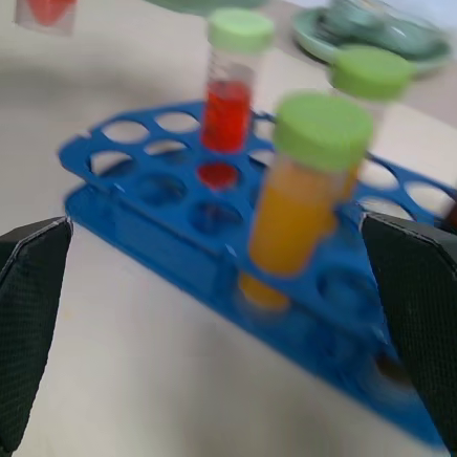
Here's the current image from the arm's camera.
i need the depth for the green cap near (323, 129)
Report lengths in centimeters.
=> 13.5 centimetres.
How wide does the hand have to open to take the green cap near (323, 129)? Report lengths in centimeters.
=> 3.1 centimetres.
